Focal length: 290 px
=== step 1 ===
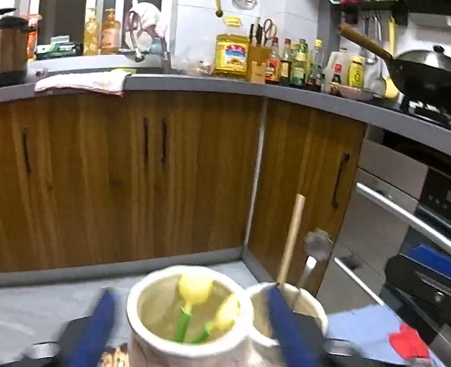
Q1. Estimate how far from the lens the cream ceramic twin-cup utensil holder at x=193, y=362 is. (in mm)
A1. Approx. 152 mm

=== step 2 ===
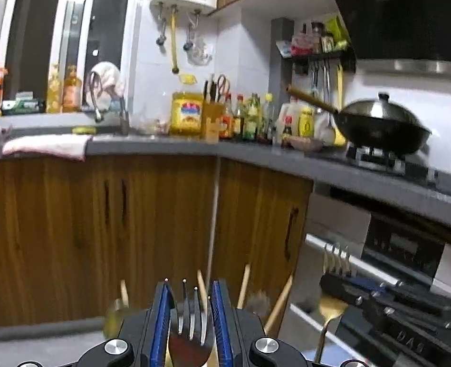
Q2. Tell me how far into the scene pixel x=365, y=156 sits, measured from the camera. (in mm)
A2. Approx. 929 mm

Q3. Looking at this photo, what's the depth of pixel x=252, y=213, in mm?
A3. Approx. 989 mm

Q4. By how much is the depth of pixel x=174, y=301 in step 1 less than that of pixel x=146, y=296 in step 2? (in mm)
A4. 909 mm

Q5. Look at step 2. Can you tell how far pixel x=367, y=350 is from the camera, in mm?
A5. Approx. 586 mm

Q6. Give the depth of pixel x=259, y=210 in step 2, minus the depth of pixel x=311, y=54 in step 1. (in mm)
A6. -359 mm

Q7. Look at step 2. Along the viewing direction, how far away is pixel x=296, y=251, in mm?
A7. Approx. 810 mm

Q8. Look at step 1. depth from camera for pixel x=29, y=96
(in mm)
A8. Approx. 718 mm

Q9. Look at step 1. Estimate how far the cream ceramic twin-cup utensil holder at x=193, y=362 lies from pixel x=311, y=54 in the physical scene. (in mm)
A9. Approx. 1457 mm

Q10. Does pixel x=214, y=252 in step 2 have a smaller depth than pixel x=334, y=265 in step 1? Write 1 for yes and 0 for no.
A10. 0

